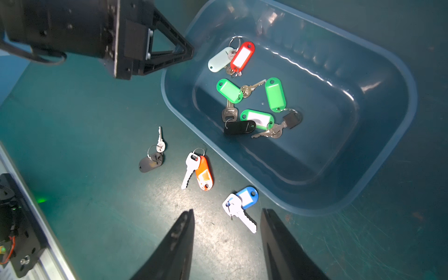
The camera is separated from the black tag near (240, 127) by 228mm.
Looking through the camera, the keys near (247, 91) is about 239mm away.
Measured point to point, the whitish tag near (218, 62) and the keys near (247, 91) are 65mm apart.
